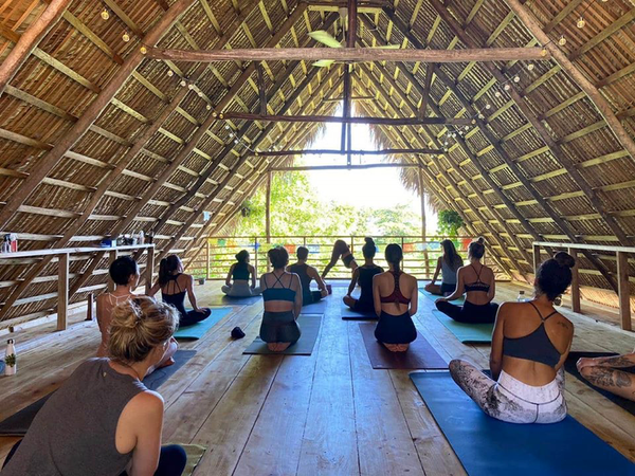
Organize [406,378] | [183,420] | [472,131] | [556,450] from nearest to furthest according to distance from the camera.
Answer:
[556,450]
[183,420]
[406,378]
[472,131]

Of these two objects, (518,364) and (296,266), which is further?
(296,266)

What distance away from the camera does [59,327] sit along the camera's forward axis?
16.0ft

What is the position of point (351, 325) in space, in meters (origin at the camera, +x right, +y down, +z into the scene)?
(0.45, 1.13, 4.99)

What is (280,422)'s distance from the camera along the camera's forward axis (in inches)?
94.0

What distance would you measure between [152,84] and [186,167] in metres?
2.25

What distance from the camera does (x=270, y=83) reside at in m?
7.65

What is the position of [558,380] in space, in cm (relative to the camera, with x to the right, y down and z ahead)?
(140, 82, 223)

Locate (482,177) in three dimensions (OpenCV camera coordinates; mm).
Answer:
(3280, -1213, 7680)

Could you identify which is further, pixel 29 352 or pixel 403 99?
pixel 403 99

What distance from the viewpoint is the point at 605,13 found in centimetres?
371

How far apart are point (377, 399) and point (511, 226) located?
6.95 m

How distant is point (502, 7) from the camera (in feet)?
15.4

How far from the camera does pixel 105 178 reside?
5469 millimetres

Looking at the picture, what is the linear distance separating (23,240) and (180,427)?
4.15 meters

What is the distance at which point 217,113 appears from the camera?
20.7 feet

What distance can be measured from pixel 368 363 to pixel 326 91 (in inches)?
321

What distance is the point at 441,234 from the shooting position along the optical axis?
1088cm

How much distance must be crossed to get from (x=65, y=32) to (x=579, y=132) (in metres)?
5.89

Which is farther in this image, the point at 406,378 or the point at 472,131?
the point at 472,131

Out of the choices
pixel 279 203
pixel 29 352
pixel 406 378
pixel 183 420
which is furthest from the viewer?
pixel 279 203

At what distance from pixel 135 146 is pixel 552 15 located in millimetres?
5297

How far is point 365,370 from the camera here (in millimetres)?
3322
